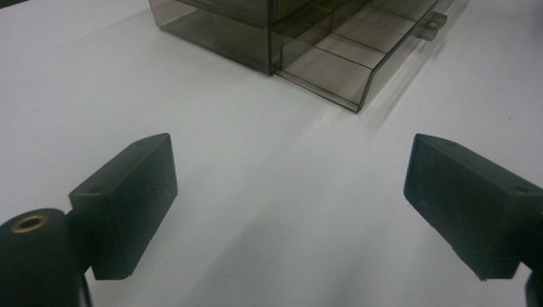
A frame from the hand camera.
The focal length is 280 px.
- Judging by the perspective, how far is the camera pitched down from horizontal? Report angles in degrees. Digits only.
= 49
